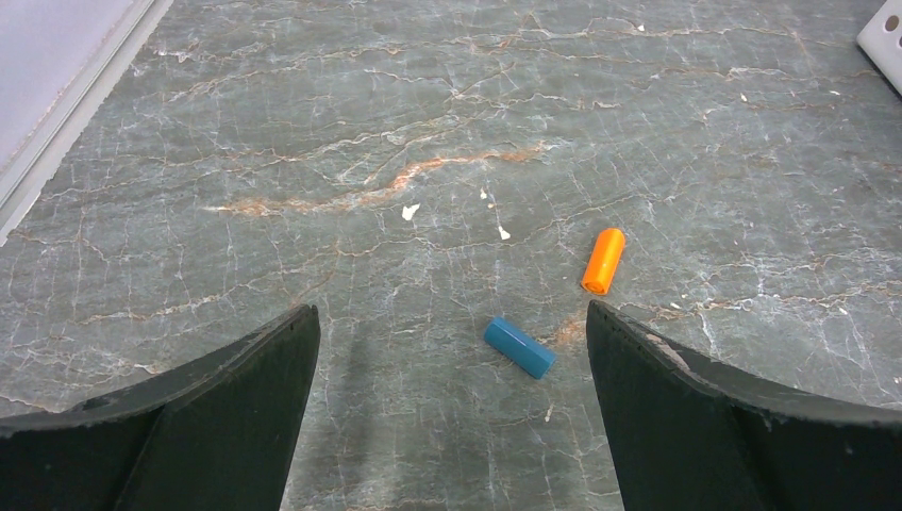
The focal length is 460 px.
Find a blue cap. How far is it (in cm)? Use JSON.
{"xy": [534, 357], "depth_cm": 18.8}
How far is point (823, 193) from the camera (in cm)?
24.2
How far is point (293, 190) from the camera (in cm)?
23.1
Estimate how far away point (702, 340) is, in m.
0.202
